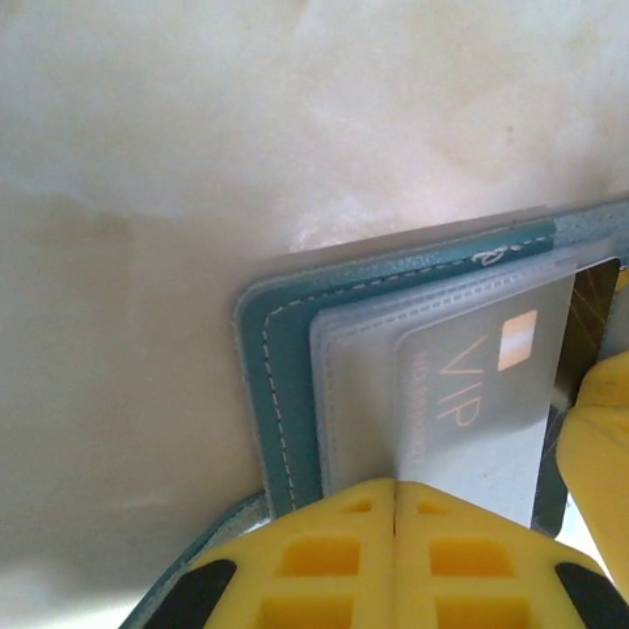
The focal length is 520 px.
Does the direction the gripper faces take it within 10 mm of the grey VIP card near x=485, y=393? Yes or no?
no
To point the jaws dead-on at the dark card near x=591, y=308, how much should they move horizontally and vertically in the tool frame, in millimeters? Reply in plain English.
It's 40 mm to the right and 28 mm up.
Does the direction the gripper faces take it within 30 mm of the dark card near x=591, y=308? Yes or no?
no
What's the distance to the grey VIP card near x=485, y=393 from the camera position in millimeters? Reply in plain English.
Around 98 mm.
